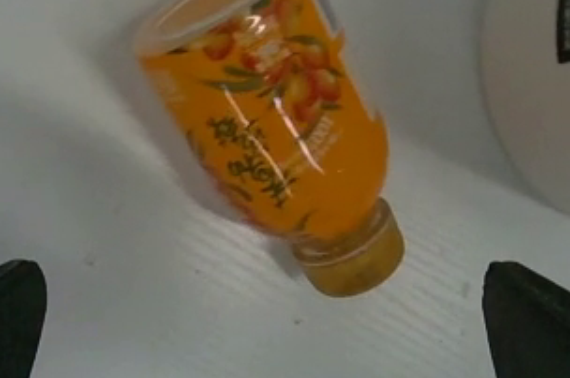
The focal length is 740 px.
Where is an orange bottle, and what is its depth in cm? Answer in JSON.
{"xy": [240, 57], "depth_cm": 20.8}
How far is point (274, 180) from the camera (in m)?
0.22
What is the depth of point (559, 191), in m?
0.30
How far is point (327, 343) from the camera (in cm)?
29.9
